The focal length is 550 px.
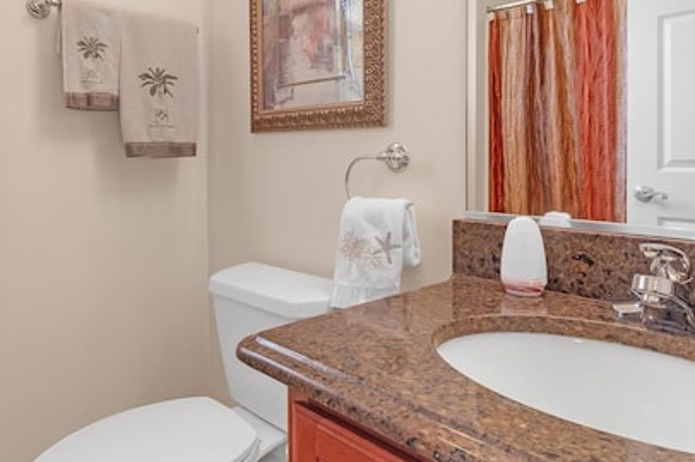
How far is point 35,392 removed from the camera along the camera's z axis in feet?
4.90

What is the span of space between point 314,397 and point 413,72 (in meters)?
0.87

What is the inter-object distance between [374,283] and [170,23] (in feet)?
3.35

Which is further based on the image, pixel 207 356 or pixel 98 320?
pixel 207 356

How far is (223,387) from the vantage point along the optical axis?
1.84m

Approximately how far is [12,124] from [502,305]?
4.25 feet

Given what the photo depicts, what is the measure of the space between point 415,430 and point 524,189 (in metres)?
0.72

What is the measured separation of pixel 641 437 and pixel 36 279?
143cm

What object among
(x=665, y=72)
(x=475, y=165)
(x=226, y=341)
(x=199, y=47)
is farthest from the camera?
(x=199, y=47)

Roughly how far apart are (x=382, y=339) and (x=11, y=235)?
3.83 feet

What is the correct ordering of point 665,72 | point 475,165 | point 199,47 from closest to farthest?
point 665,72, point 475,165, point 199,47

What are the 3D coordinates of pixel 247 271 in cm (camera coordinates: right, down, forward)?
(-28, 11, 152)

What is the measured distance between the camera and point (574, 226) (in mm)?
1071

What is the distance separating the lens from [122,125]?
1.49 metres

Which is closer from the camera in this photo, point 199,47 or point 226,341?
point 226,341

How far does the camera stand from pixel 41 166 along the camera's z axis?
144 centimetres

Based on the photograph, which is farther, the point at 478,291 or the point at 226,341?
the point at 226,341

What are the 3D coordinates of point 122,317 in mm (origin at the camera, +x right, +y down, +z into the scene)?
(-703, 270, 1657)

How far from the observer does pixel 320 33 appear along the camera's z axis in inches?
56.9

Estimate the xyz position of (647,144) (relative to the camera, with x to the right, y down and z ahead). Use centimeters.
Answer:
(49, -15, 98)

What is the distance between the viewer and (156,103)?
1.56m

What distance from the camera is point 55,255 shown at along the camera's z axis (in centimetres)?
149

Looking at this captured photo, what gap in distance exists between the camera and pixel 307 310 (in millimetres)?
1259
